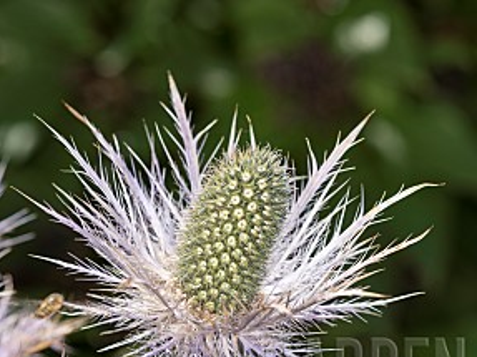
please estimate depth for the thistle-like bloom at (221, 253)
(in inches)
15 in
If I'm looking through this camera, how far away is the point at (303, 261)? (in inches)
16 in
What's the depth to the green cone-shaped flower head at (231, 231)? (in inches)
15 in
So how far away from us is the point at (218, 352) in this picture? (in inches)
15 in
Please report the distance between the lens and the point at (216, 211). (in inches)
15 in
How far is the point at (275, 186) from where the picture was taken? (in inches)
15 in
